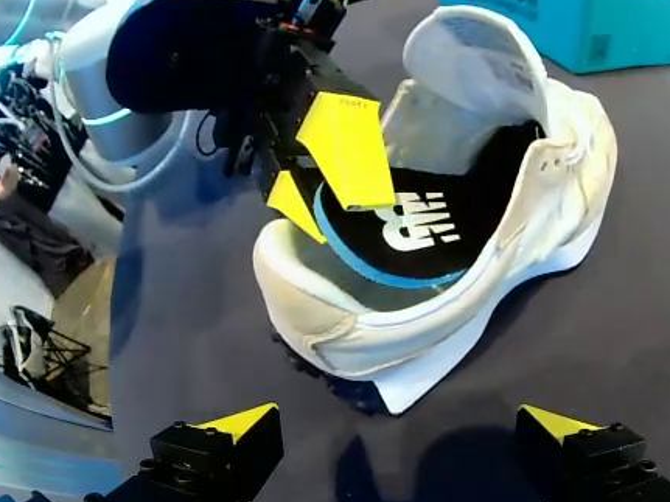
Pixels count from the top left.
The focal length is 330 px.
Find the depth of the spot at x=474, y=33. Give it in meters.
0.105 m

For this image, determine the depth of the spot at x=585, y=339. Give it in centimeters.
15.3 cm

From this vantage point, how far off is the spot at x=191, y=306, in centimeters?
28.2 cm

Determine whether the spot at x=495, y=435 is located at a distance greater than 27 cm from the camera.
No

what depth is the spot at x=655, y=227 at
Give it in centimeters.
16.4 cm

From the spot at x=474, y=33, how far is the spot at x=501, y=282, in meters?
0.108 m

